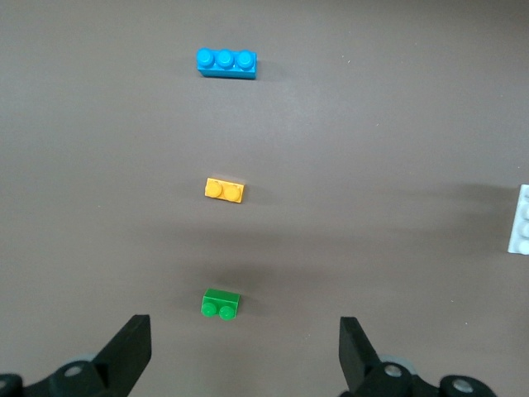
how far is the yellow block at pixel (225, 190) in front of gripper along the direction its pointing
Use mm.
approximately 376 millimeters

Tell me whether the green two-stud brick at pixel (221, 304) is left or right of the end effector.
left

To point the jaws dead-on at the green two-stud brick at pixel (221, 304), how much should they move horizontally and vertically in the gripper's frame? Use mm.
72 millimeters to the left; 154 millimeters down

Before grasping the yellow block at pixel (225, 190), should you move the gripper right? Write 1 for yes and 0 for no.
0

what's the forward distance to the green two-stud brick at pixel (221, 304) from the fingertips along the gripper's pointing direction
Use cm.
approximately 39 centimeters

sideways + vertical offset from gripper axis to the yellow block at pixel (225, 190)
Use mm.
60 millimeters to the left; 49 millimeters up

